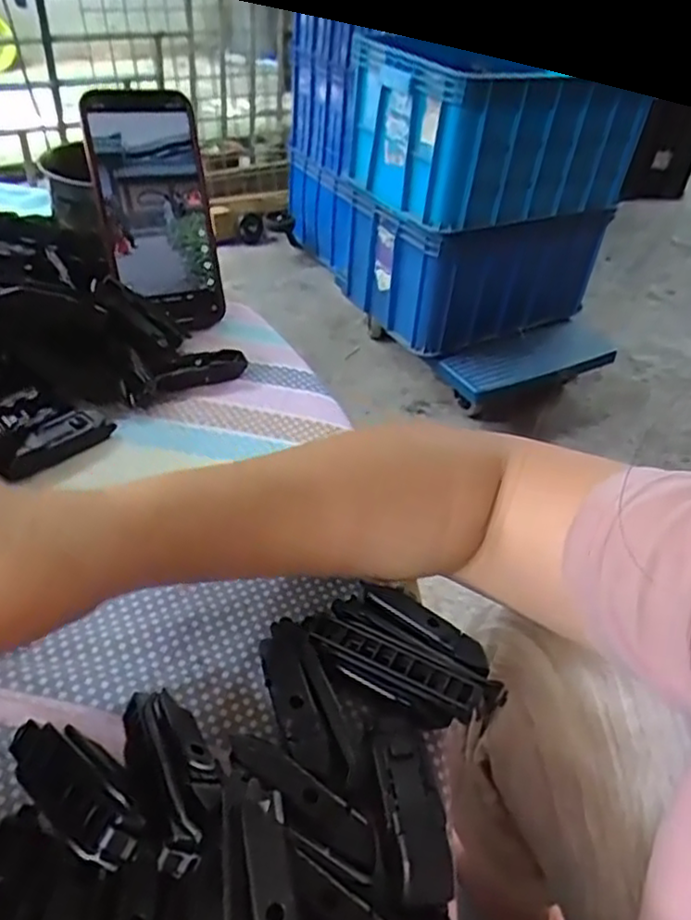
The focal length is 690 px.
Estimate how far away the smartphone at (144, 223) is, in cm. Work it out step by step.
Opposite edges: (144, 90), (185, 329)
Real span parallel to the image plane ≈ 16.9 cm
Span in the image = √((185 − 144)² + (329 − 90)²) = 242 px
Distance from the camera = focal length × real span ÷ span in the image = 690 × 16.9 ÷ 242 = 48.2 cm
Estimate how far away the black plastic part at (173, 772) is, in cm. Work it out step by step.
Opposite edges: (138, 692), (193, 868)
Real span parallel to the image plane ≈ 6.3 cm
Span in the image = √((193 − 138)² + (868 − 692)²) = 184 px
Distance from the camera = focal length × real span ÷ span in the image = 690 × 6.3 ÷ 184 = 23.6 cm
